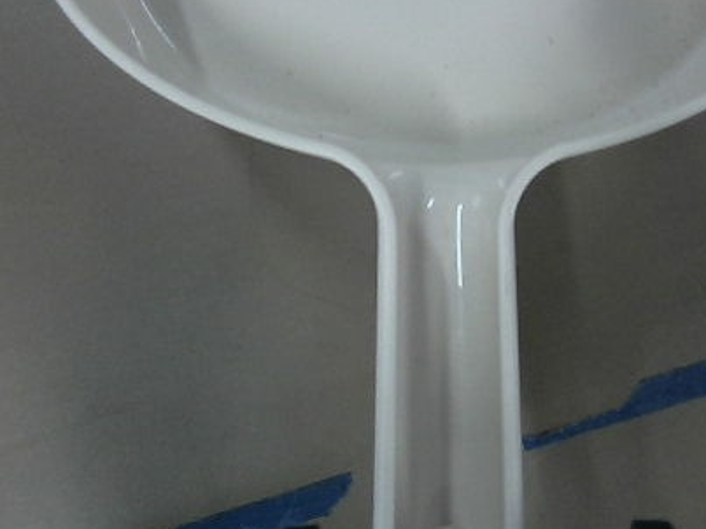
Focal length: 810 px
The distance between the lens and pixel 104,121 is 25 cm.
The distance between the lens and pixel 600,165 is 24 cm.
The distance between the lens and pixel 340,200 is 24 cm.
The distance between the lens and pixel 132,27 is 24 cm.
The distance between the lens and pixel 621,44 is 24 cm.
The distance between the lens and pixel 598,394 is 24 cm.
